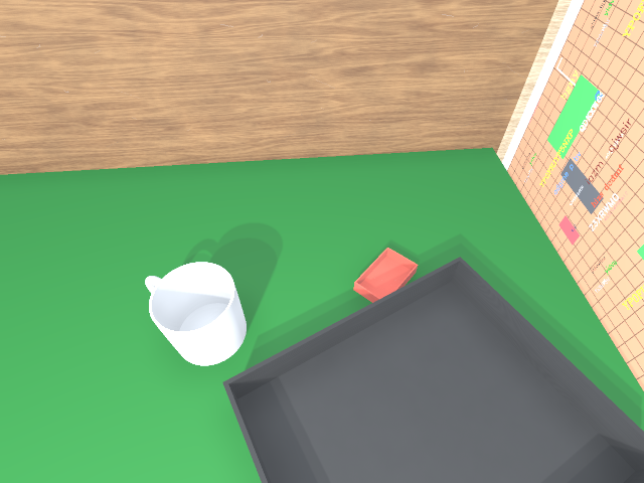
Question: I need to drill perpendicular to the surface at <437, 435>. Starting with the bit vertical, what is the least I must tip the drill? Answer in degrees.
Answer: 0 deg

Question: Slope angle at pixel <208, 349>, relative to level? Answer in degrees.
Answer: 88 deg

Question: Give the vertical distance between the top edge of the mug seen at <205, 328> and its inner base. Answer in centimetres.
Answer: 8 cm

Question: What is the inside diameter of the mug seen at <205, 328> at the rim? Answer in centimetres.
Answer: 8 cm

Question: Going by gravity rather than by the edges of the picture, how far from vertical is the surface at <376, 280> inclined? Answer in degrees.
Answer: 90 deg

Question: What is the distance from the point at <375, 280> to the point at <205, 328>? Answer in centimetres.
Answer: 22 cm

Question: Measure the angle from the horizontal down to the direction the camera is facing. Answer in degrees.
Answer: 49 deg

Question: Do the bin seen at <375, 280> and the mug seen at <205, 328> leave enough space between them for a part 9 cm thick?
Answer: yep

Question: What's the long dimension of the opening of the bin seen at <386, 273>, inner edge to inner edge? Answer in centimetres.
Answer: 7 cm

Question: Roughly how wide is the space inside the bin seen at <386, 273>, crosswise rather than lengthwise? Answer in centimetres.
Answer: 4 cm

